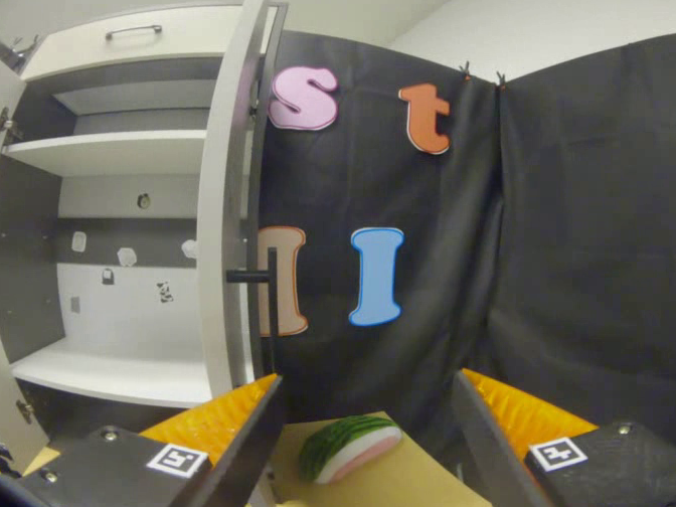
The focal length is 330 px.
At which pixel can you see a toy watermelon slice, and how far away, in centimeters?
[348,446], 66.8 centimeters

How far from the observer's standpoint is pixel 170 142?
0.408 m

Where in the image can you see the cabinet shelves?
(122, 375)

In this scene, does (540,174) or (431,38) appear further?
(431,38)

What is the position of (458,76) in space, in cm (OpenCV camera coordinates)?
(42.0, -72.2, 93.7)

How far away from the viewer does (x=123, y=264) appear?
0.622m

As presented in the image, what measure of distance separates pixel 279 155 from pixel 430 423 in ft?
3.759

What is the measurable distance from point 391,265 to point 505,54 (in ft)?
4.129

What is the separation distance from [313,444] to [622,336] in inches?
34.16

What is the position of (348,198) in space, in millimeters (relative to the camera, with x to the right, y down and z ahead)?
(27, -164, 839)

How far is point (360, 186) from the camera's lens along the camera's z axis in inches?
33.21

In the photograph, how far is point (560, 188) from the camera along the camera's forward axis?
0.757 m

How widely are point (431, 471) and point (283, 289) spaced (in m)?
0.806

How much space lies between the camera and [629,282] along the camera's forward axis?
1.812 ft

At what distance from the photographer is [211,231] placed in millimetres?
173

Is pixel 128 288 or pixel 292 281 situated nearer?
pixel 128 288

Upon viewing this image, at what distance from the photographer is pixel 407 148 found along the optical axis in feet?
2.873

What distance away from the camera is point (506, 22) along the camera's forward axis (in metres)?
1.034

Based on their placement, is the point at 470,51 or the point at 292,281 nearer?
the point at 292,281
